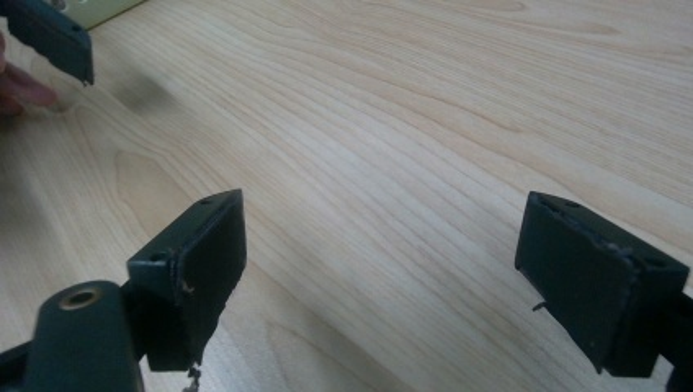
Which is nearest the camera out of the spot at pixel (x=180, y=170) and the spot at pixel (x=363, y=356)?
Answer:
the spot at pixel (x=363, y=356)
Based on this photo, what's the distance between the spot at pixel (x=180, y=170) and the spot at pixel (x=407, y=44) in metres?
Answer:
0.141 metres
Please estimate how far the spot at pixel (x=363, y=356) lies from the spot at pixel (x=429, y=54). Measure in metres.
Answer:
0.159 metres
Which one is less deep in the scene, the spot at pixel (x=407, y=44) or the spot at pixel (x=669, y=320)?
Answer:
the spot at pixel (x=669, y=320)
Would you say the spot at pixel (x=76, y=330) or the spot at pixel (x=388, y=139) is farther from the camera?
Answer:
the spot at pixel (x=388, y=139)
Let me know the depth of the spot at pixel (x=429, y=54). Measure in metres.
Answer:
0.195 metres
